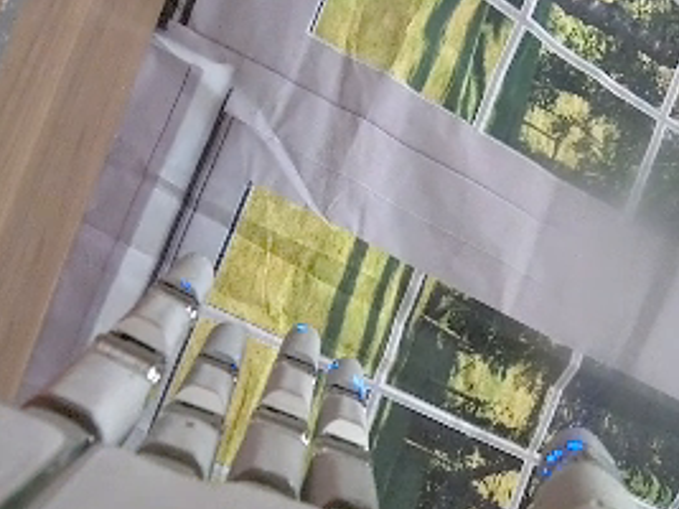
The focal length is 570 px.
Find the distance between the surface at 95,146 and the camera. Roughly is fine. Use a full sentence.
Seen from the camera, the surface at 95,146 lies at a depth of 50 centimetres.
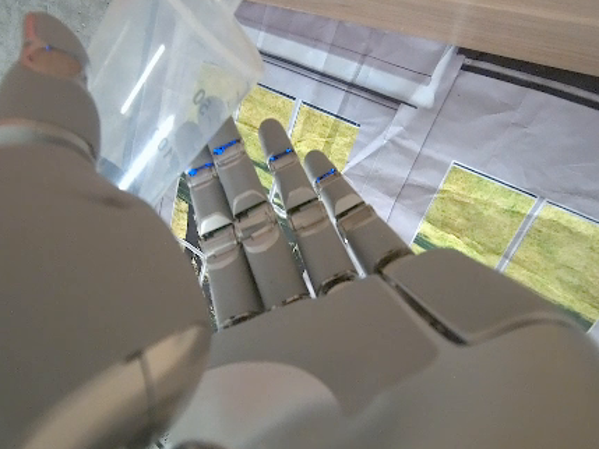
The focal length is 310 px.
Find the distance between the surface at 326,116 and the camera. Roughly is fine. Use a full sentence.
Seen from the camera, the surface at 326,116 lies at a depth of 54 centimetres.
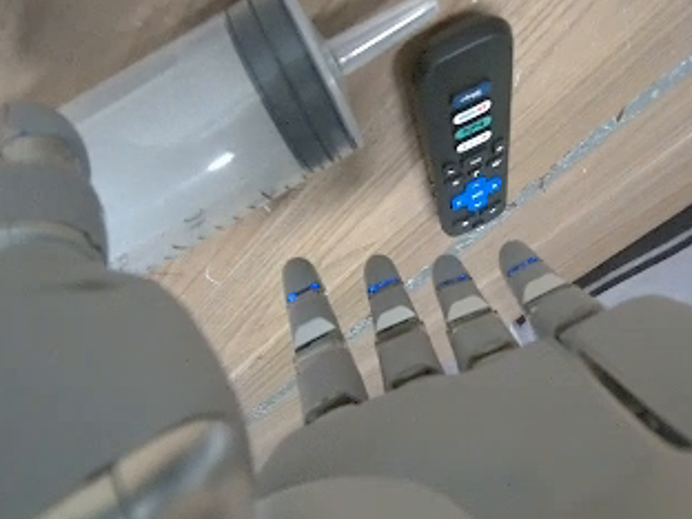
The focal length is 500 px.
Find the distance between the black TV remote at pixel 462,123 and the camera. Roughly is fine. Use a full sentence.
Seen from the camera, the black TV remote at pixel 462,123 lies at a depth of 20 centimetres.
